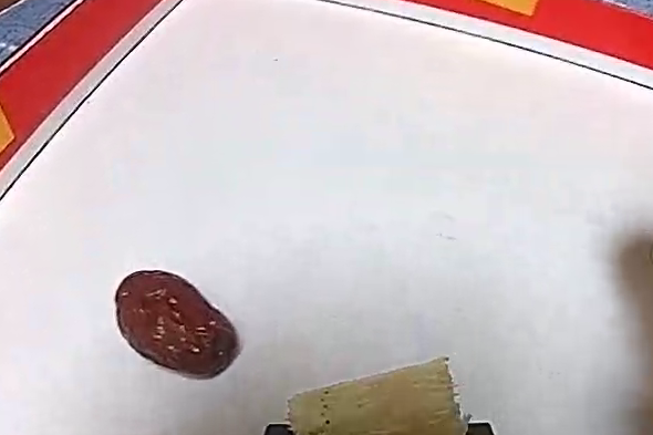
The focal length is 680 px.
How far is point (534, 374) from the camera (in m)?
0.157
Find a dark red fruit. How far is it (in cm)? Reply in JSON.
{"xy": [175, 324], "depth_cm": 14.0}
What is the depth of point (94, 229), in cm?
17.4
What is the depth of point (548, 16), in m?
0.233
